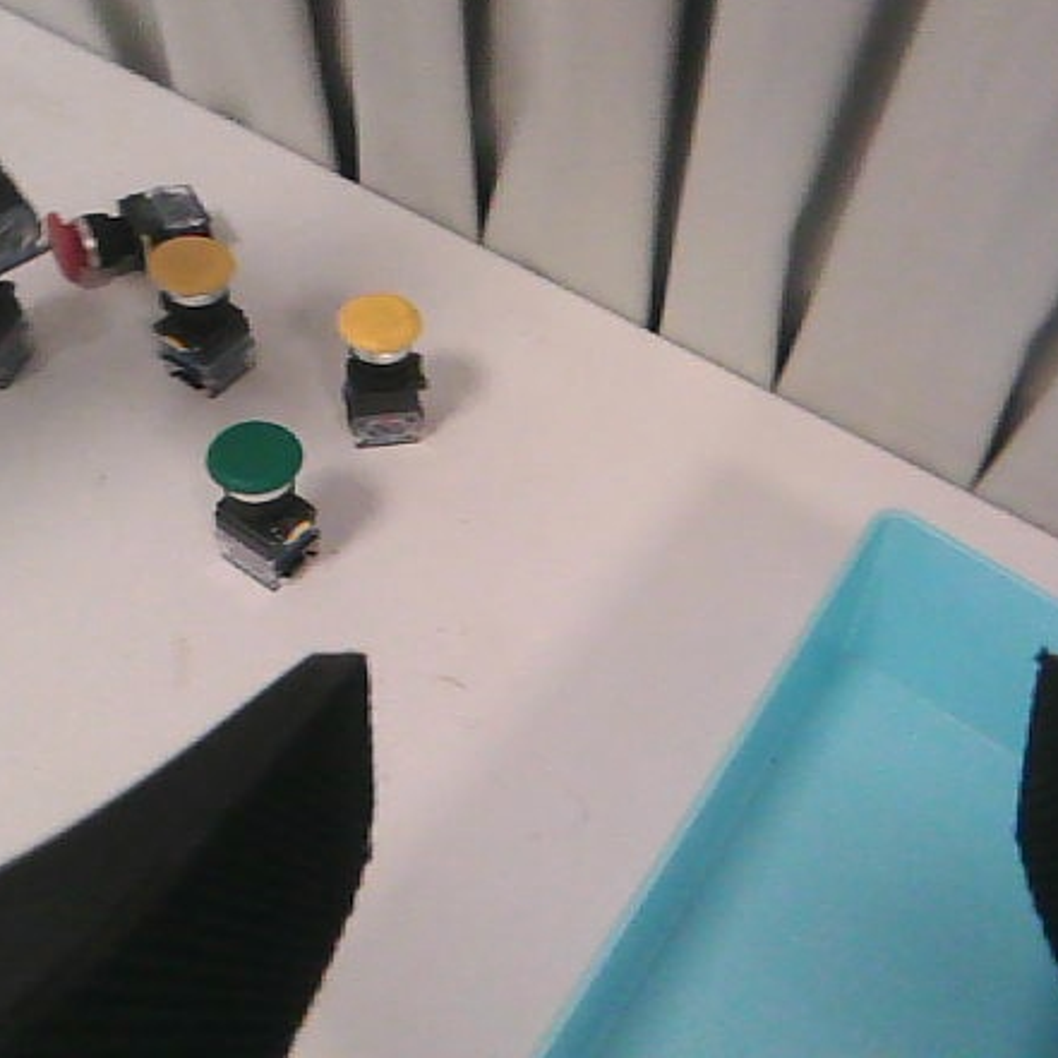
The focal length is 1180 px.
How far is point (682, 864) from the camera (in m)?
0.430
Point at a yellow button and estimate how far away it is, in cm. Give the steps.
Pixel: (377, 325)
Opposite edges: (339, 323), (421, 323)
Span in pixels = 421 - 339 = 82 px
Physical span: about 3.8 cm
Distance from the camera = focal length * physical span / span in pixels = 1180 * 3.8 / 82 = 54.7 cm
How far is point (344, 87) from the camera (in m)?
0.719
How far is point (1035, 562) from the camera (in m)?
0.650
